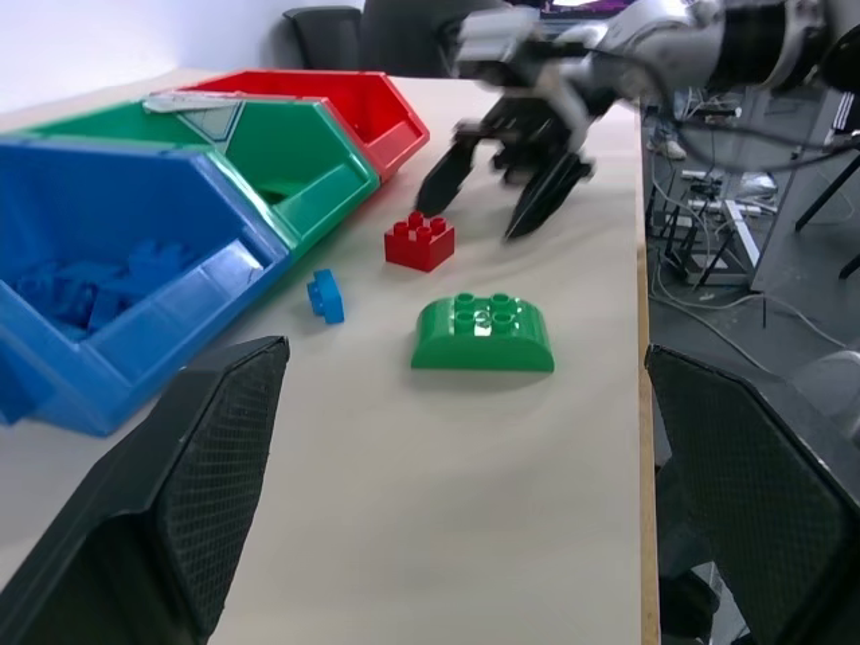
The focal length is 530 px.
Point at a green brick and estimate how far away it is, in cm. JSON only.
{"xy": [481, 333], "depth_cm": 23.0}
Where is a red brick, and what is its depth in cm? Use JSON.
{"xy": [418, 242], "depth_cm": 31.1}
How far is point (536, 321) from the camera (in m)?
0.24
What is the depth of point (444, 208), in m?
0.38
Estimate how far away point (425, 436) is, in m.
0.20
